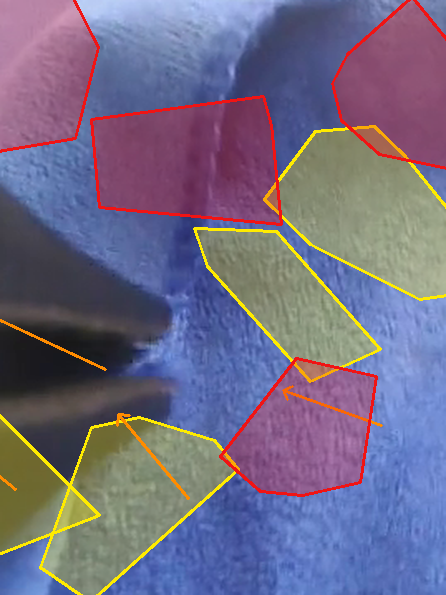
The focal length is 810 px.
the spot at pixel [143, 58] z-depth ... 14.7 cm
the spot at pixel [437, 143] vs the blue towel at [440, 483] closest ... the blue towel at [440, 483]
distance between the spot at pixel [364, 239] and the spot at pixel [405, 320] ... 1.8 cm
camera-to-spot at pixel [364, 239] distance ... 15.1 cm
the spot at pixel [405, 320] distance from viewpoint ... 14.3 cm
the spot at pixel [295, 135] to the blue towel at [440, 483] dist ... 7.2 cm
